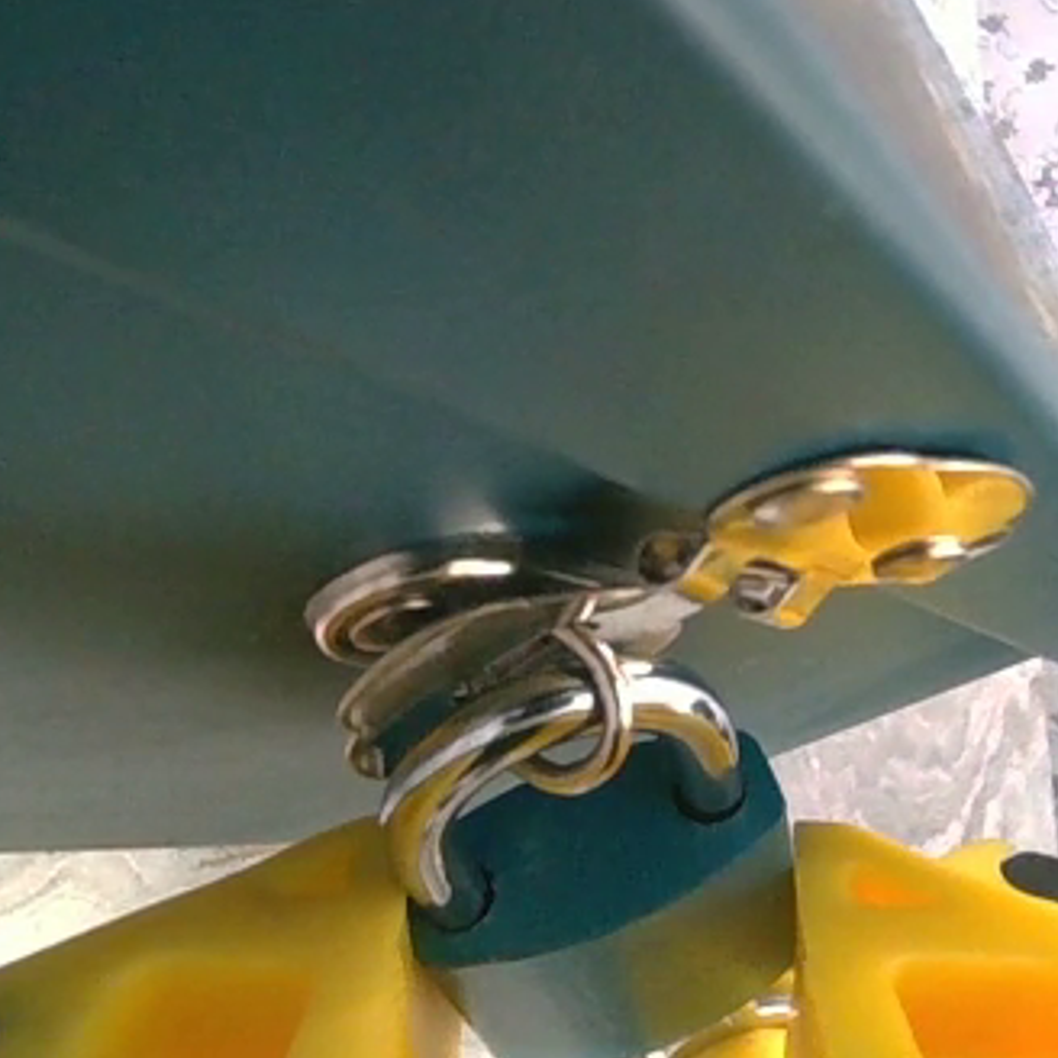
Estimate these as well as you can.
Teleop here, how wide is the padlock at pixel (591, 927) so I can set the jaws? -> approx. 0.9 inches
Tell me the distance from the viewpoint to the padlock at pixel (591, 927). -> approx. 3.0 inches
